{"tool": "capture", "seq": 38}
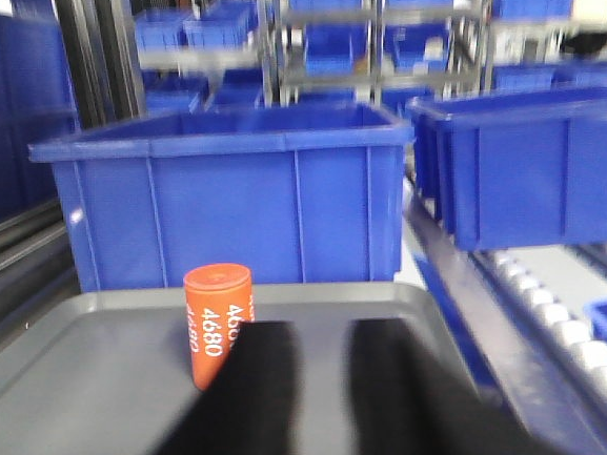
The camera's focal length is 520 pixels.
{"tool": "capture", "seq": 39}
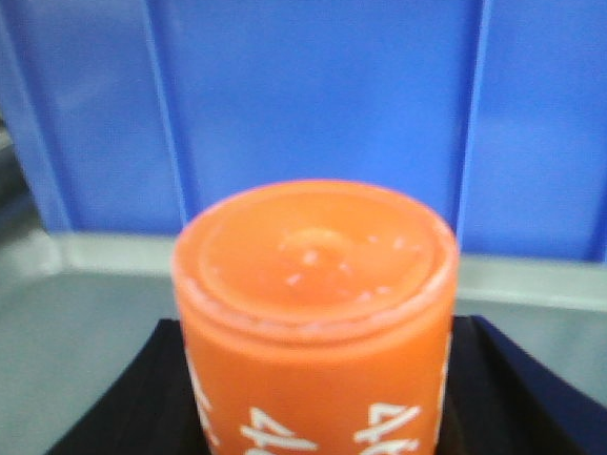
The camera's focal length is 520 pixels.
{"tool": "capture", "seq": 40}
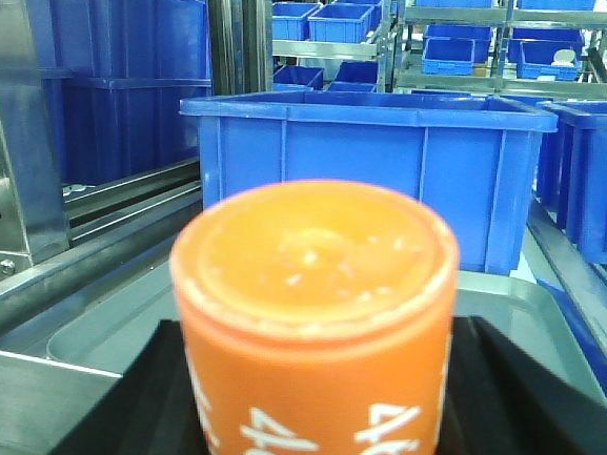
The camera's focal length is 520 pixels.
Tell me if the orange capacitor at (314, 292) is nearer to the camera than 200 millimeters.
Yes
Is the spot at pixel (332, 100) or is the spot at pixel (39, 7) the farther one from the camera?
spot at pixel (332, 100)
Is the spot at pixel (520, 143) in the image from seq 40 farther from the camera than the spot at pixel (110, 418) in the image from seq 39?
Yes
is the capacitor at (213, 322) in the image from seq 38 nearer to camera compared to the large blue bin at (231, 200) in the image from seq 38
Yes
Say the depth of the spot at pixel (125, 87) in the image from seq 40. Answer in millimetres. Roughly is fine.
830
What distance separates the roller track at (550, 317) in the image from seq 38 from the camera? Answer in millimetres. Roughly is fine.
473
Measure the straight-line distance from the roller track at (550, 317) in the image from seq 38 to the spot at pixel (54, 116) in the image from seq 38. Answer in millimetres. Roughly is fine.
879
